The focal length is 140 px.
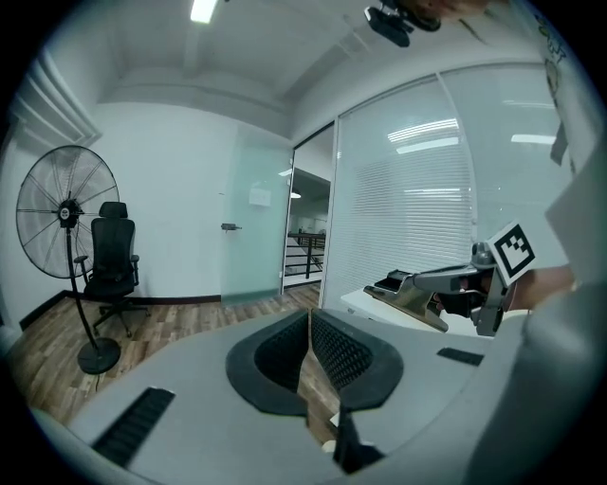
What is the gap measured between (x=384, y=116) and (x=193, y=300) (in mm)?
2701

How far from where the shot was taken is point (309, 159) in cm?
232.0

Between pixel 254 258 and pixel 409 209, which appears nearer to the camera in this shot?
pixel 409 209

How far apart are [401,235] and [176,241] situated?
204.6 cm

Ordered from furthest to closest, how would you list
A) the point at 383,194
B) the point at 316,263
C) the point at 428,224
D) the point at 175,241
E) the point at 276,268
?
the point at 316,263 → the point at 276,268 → the point at 175,241 → the point at 383,194 → the point at 428,224

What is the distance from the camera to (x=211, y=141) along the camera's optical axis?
4.366 feet

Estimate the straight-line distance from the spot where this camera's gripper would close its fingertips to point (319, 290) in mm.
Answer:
2305

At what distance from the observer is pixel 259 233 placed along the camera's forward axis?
5.795 ft

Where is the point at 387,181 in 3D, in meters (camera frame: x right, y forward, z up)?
(0.591, 0.907, 0.424)

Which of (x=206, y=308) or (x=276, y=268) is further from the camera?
(x=276, y=268)

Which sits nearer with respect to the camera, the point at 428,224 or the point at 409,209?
the point at 428,224

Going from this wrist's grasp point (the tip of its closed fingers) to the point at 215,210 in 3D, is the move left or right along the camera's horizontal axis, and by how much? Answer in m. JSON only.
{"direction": "left", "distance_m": 1.025}

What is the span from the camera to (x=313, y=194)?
2.530 metres

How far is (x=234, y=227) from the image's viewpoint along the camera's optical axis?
1.565 meters

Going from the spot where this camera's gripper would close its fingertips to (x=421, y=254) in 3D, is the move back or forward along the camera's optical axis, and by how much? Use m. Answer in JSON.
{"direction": "forward", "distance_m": 0.603}

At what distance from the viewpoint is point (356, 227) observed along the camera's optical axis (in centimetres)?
111.0

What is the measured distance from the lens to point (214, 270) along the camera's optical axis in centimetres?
149.0

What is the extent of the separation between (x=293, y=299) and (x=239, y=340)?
6.544 feet

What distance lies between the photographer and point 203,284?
141.9cm

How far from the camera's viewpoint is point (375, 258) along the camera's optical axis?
0.960 m

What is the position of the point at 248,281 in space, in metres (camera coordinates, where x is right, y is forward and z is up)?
(-0.714, 1.707, -0.533)

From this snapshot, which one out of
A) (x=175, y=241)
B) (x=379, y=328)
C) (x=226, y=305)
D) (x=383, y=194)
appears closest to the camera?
(x=379, y=328)

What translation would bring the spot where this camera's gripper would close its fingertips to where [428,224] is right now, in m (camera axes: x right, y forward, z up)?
(0.717, 0.580, 0.142)

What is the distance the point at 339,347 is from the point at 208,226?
1.759 m

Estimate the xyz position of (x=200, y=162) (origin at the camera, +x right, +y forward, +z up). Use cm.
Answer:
(-118.9, 129.4, 88.4)

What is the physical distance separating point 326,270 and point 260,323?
4.248 ft

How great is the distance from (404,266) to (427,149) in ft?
2.590
